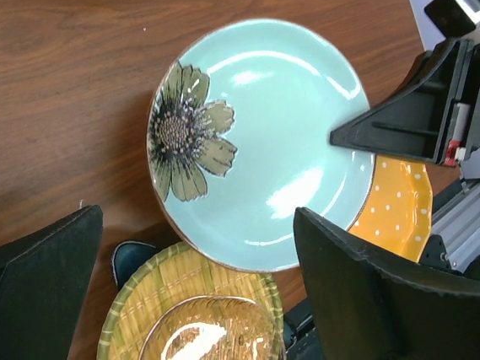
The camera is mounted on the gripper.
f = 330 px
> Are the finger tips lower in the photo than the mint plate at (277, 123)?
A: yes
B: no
A
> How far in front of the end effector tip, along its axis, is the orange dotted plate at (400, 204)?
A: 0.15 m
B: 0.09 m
A
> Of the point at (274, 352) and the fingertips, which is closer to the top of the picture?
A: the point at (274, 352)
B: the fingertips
B
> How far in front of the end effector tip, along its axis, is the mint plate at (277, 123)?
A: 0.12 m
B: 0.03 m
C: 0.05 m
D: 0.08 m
A
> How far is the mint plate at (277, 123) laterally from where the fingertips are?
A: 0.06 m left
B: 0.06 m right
B
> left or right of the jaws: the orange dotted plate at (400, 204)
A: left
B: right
B
